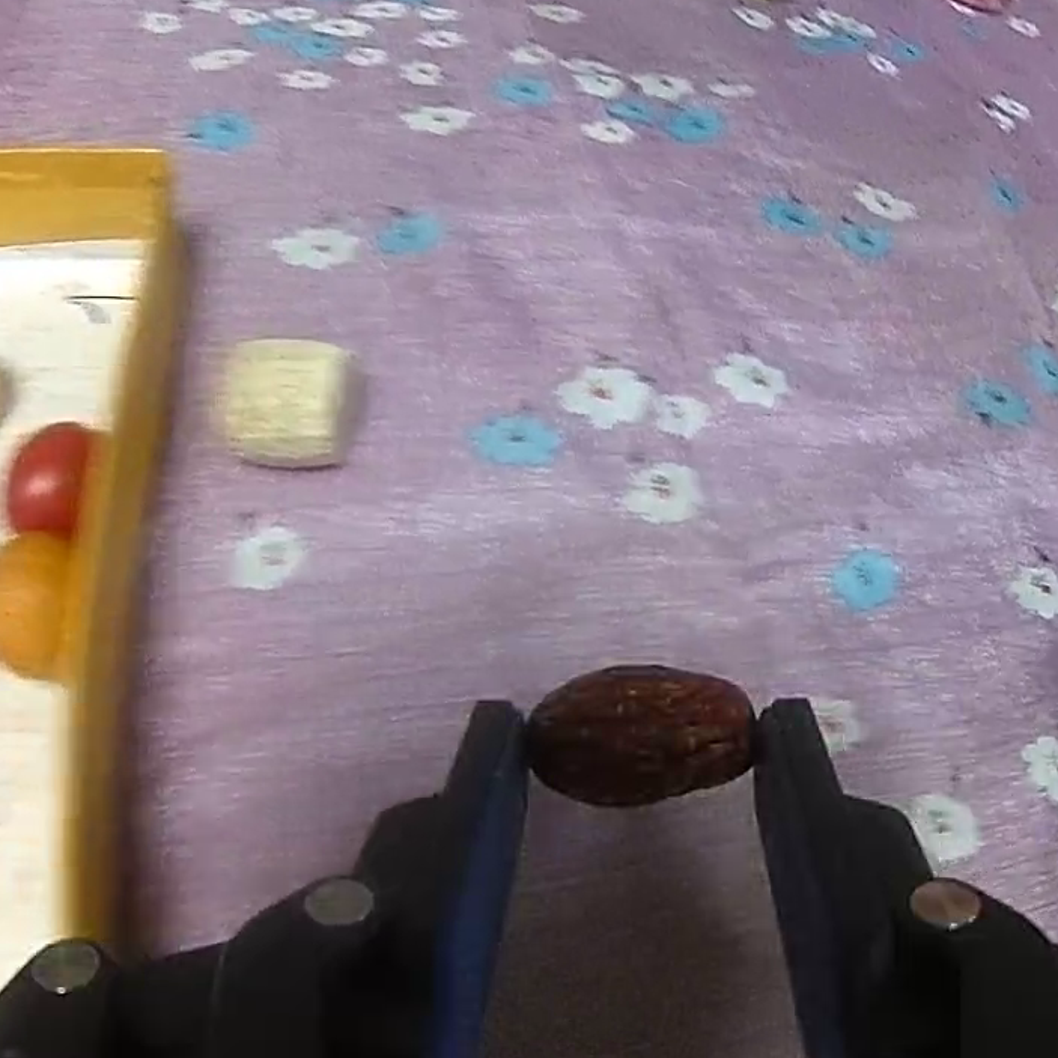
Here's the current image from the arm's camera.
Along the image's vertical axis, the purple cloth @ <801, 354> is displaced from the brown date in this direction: up.
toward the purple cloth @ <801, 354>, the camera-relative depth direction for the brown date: farther
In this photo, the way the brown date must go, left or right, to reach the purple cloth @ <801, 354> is right.
